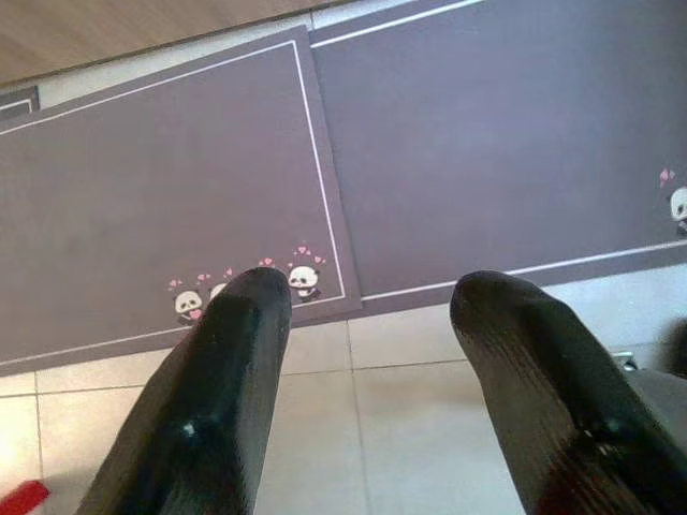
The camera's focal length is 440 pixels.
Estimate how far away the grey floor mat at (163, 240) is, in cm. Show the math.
True size ≈ 41.9 cm
Edges: (136, 80), (179, 332)
Size in the image = √((179 - 136)² + (332 - 80)²) = 256 px
Distance from the camera = focal length · true size / size in the image = 440 · 41.9 / 256 = 72.0 cm
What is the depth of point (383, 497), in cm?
63.1
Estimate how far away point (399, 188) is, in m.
0.645
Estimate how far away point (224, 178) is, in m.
0.680
